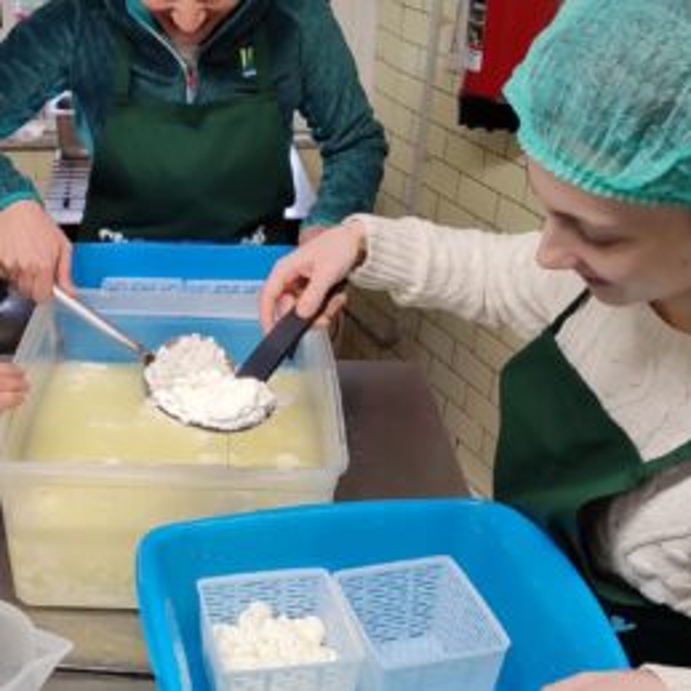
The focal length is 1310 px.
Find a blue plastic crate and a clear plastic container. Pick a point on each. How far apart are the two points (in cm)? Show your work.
Blue plastic crate: pixel (172, 262), depth ≈ 190.4 cm
Clear plastic container: pixel (140, 449), depth ≈ 152.8 cm
Gap across the image ≈ 24.5 cm
Depth gap = 190.4 − 152.8 = 37.6 cm
Distance = √(gap across the image² + depth gap²) = √(24.5² + 37.6²) = 44.9 cm
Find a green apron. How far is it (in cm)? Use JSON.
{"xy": [606, 468], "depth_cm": 135.6}
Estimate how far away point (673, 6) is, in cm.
114.3
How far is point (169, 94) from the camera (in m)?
2.157
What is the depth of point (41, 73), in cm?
211.9
